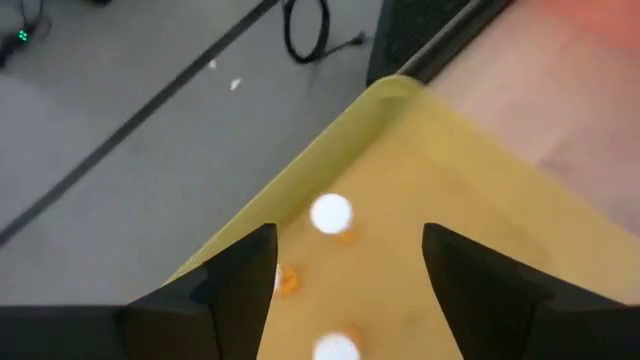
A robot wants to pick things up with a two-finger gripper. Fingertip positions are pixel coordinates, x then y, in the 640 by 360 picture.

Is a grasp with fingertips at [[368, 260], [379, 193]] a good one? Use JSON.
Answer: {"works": false, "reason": "slips"}

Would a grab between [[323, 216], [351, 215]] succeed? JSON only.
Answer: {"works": false, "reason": "too_narrow"}

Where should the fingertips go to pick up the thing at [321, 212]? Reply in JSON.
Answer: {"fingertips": [[311, 242], [363, 203]]}

